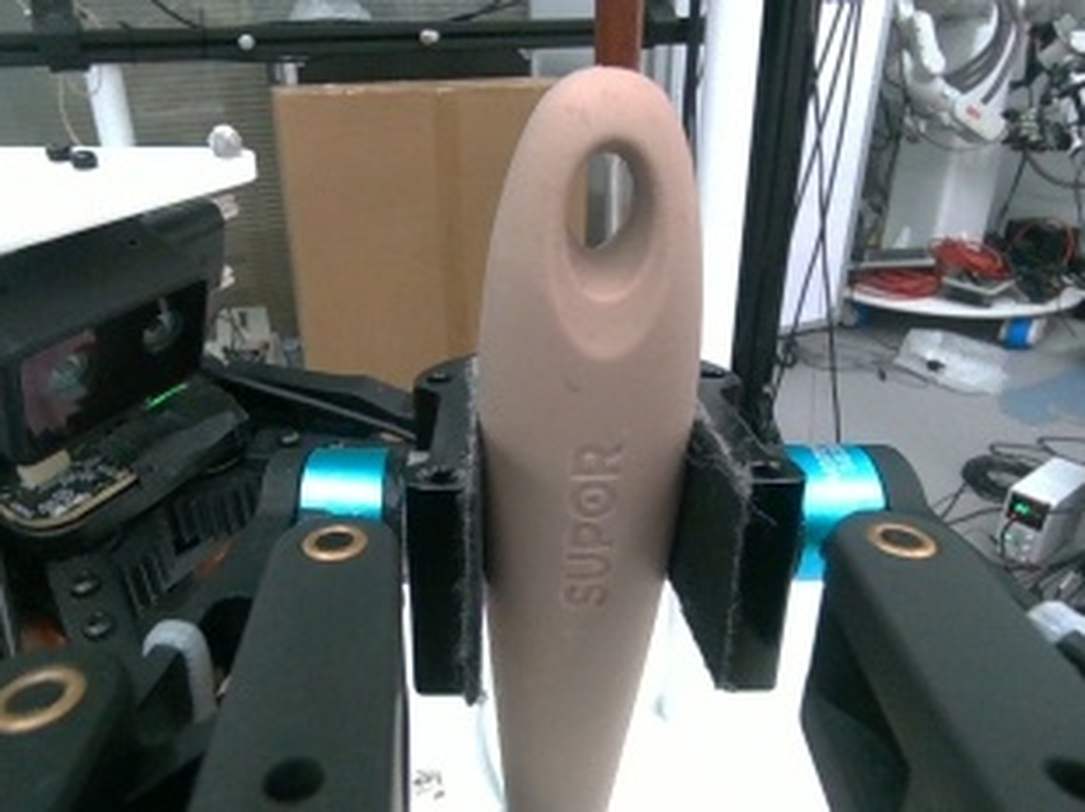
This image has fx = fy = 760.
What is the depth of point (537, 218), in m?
0.080
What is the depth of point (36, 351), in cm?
13.5
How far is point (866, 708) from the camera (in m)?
0.068
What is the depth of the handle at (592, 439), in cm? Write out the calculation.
True size ≈ 2.3 cm
Opposite edges: (484, 435), (684, 444)
Apparent size = √((684 - 484)² + (444 - 435)²) = 200 px
Distance = focal length · true size / apparent size = 760 · 2.3 / 200 = 8.7 cm
